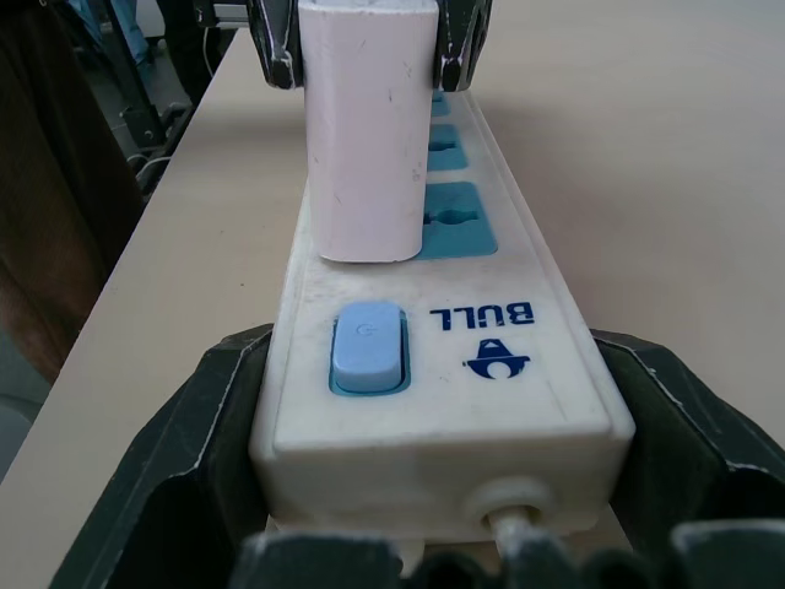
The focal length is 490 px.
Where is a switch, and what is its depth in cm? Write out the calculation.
Pixel: (369, 347)
Opposite edges: (334, 347), (401, 347)
Size in the image = 401 − 334 = 67 px
Physical size ≈ 1.1 cm
Depth = focal length × physical size / size in the image = 490 × 1.1 / 67 = 8.0 cm
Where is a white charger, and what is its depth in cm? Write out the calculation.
Pixel: (364, 130)
Opposite edges: (307, 131), (429, 131)
Size in the image = 429 − 307 = 122 px
Physical size ≈ 2.3 cm
Depth = focal length × physical size / size in the image = 490 × 2.3 / 122 = 9.2 cm
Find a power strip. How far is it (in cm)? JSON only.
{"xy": [491, 367], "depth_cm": 7.7}
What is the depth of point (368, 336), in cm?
7.9
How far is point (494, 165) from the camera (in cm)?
13.5
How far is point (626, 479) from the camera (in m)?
0.07
